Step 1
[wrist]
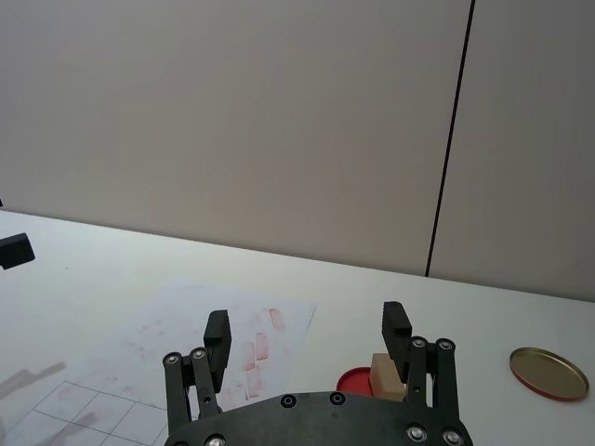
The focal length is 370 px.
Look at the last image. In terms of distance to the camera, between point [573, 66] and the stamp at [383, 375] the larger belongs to point [573, 66].
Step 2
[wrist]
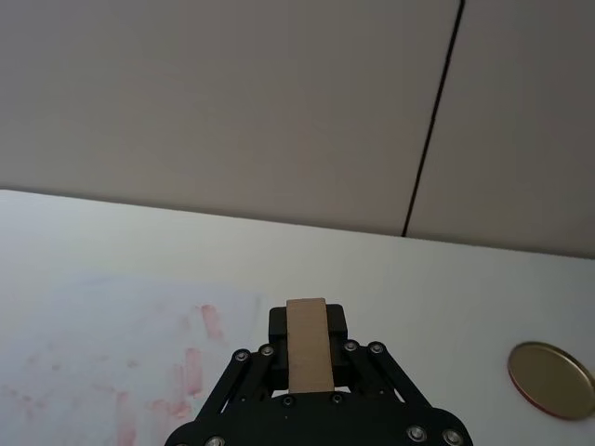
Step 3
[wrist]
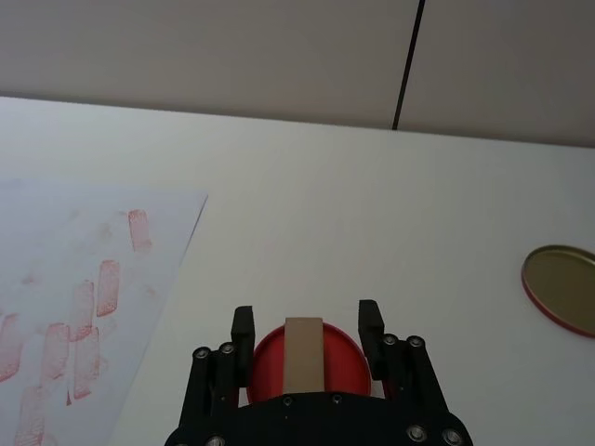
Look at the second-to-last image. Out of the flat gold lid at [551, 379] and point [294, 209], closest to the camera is the flat gold lid at [551, 379].
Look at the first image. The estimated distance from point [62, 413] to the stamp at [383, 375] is 28cm.
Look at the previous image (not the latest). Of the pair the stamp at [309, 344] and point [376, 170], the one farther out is point [376, 170].
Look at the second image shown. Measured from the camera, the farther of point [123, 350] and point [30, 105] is point [30, 105].
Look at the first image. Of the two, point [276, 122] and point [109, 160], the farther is point [109, 160].
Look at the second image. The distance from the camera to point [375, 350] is 15cm.
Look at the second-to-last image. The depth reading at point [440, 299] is 37cm.
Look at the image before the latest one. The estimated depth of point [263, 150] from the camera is 40cm.
